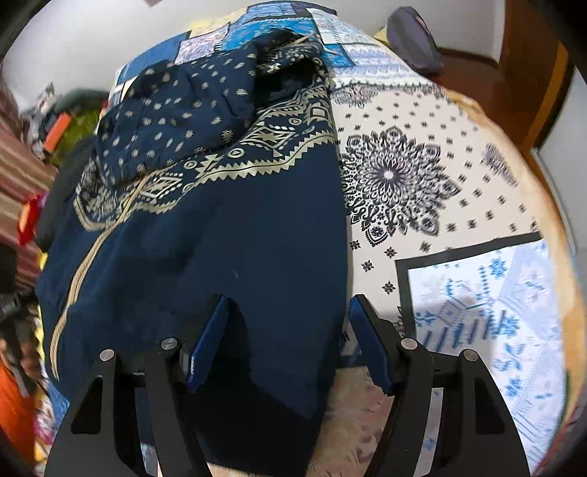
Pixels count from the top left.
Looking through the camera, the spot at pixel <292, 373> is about 9.5 cm away.
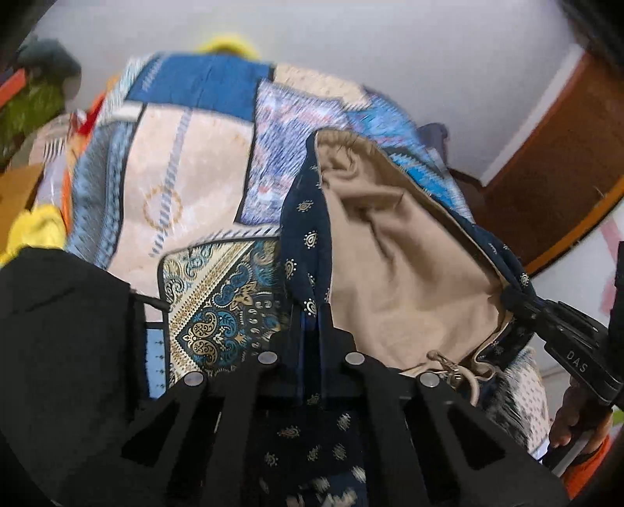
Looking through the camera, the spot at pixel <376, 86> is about 102.0 cm away.
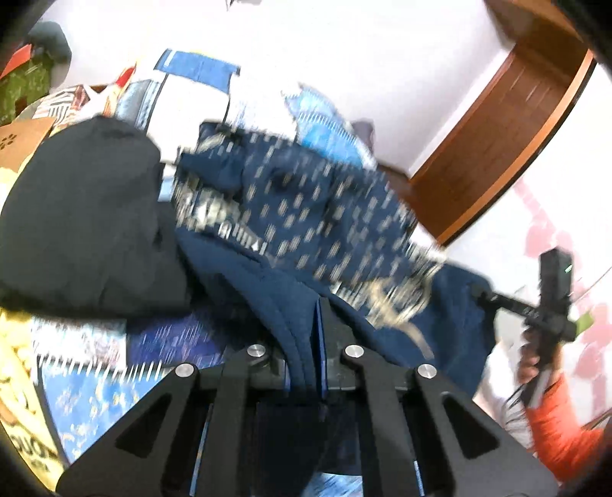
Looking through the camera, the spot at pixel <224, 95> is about 46.3 cm away.
